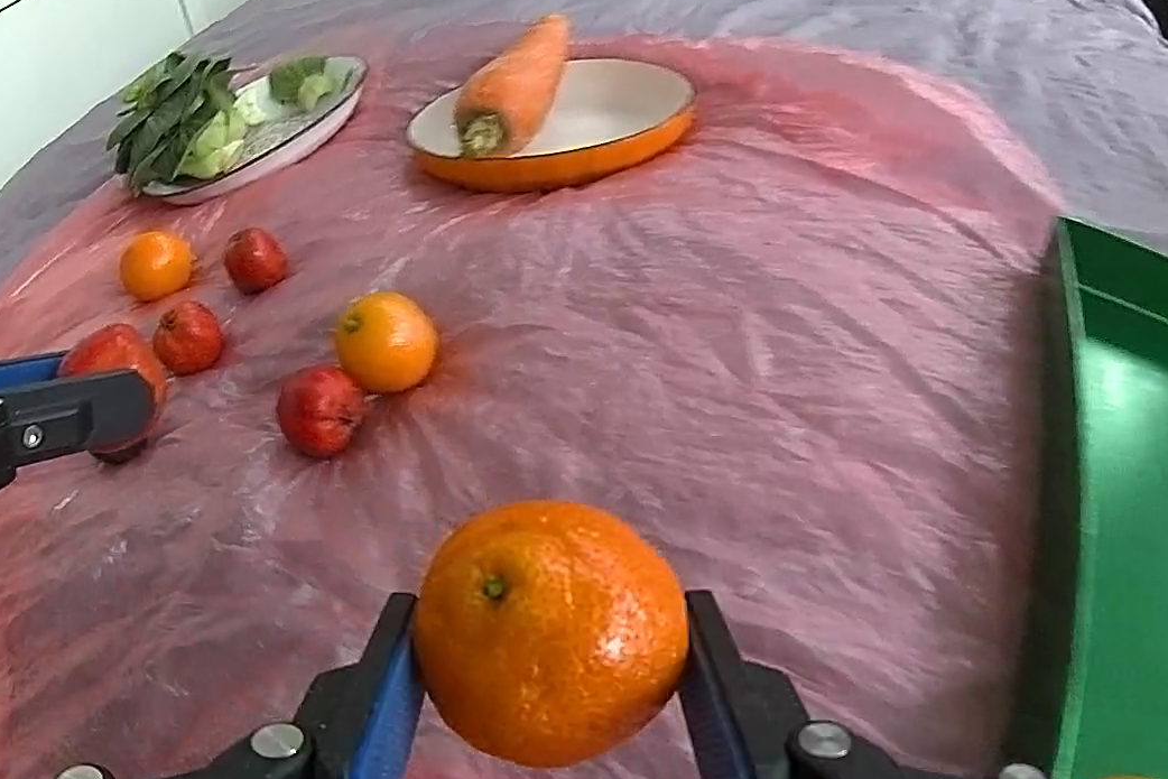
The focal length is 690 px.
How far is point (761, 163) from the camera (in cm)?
31.8
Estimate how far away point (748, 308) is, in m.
0.236
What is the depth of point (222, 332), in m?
0.294
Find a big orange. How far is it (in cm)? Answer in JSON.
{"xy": [546, 621], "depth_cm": 9.2}
